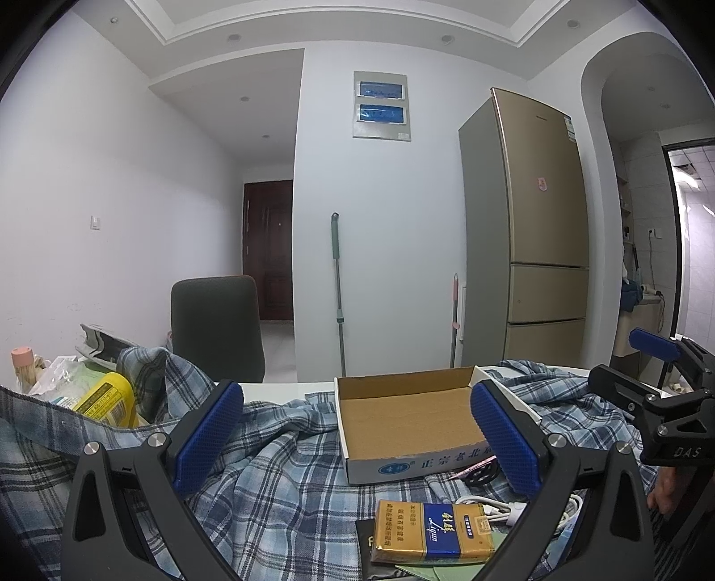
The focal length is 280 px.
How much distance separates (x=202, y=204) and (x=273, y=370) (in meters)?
1.959

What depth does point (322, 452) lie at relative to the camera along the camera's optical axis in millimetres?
293

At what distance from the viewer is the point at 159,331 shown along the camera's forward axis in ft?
6.042

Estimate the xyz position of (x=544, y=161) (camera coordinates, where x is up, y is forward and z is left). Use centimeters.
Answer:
(62.8, 89.8, -83.7)

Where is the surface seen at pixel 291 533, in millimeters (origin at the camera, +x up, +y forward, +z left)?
(-190, 160, 53)

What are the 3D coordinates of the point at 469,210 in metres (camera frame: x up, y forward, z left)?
(0.498, 1.354, -0.613)

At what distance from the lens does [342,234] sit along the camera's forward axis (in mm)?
1409

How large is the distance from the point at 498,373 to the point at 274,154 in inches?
155.82

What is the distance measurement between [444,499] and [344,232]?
1.336 meters

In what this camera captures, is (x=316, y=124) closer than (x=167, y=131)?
Yes

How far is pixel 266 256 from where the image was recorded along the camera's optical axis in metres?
3.935

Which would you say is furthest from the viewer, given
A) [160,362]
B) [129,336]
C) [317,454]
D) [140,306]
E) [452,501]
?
[140,306]

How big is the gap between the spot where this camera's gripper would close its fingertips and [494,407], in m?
0.067

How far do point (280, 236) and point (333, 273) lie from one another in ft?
9.152

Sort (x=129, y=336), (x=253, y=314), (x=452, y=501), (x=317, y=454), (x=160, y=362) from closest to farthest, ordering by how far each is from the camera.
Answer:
1. (x=452, y=501)
2. (x=160, y=362)
3. (x=317, y=454)
4. (x=253, y=314)
5. (x=129, y=336)

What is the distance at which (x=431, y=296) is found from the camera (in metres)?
1.481

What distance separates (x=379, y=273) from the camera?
4.751ft

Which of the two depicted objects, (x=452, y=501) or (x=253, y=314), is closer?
(x=452, y=501)

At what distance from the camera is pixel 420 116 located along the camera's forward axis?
1.324 meters

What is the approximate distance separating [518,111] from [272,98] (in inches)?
81.11

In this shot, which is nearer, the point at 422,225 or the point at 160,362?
the point at 160,362

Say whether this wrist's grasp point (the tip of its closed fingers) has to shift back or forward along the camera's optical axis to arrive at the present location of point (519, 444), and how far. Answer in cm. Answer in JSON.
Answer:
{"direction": "back", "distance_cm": 6.4}

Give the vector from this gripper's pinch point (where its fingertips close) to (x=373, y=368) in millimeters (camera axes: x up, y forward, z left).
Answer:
(-340, 1387, -95)

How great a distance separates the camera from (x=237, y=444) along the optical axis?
24.8cm

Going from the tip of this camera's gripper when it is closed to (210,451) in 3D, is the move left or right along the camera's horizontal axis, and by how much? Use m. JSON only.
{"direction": "left", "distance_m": 0.051}

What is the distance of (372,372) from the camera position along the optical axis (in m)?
1.520

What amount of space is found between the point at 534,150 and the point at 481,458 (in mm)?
1242
